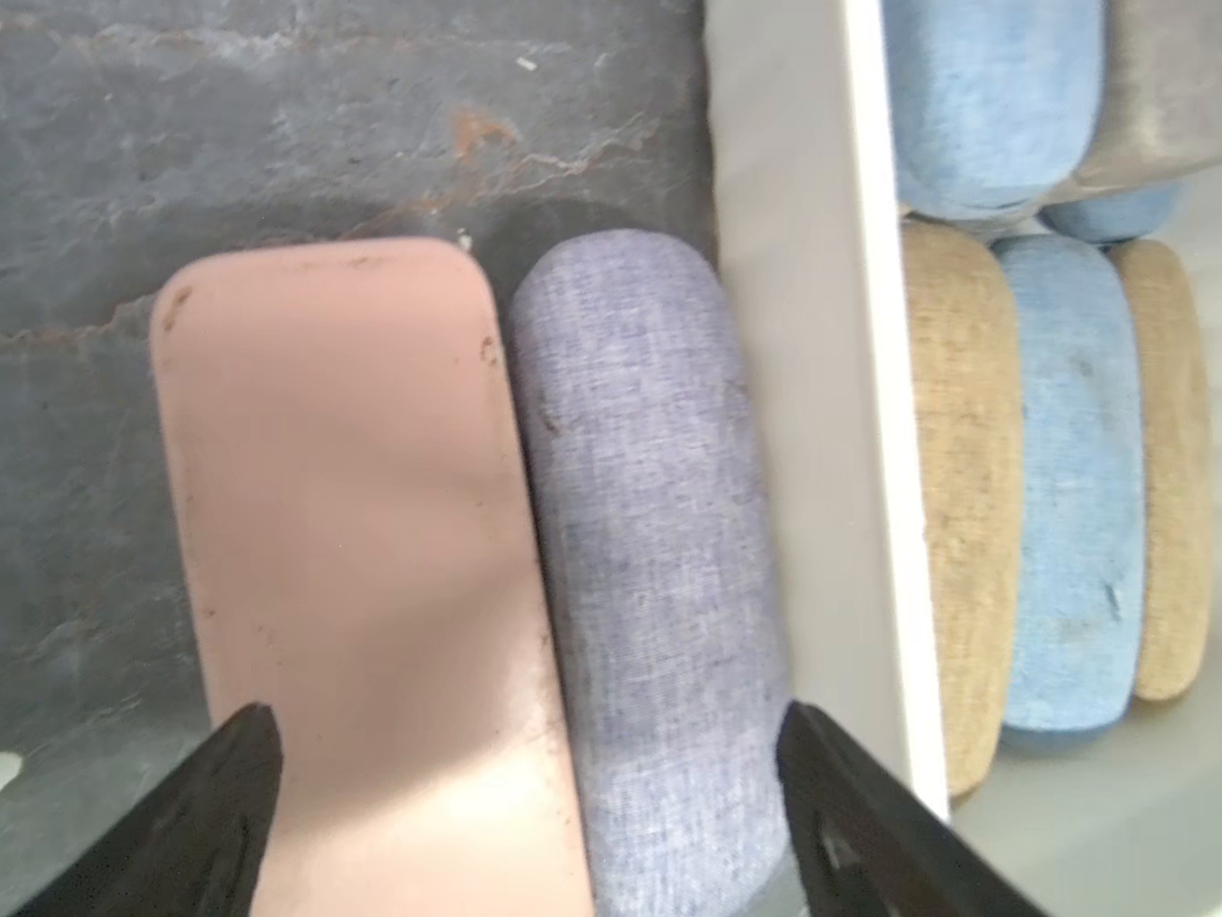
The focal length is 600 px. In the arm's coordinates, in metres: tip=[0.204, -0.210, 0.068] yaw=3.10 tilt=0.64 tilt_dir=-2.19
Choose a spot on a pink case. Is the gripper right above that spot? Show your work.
Pink case: pixel (347, 492)
Spot straight below the gripper: (469, 649)
Error right in the image ~ -0.025 m
Error up in the image ~ 0.032 m
Image right, in the arm's axes = (cos(yaw), sin(yaw)) = (cos(3.10), sin(3.10)) = (-0.999, 0.042)
Image up, in the arm's axes = (-sin(yaw), cos(yaw)) = (-0.042, -0.999)
Move = error right * image right + error up * image up = -0.025 * (-0.999, 0.042) + 0.032 * (-0.042, -0.999) = (0.024, -0.033) m
Goal = tip + move = (0.204, -0.210) + (0.024, -0.033) = (0.228, -0.243) m
Length of the move = sqrt(0.024**2 + (-0.033)**2) = 0.041 m
Lined up (within 0.02 m)? 0.041 >= 0.02, so no
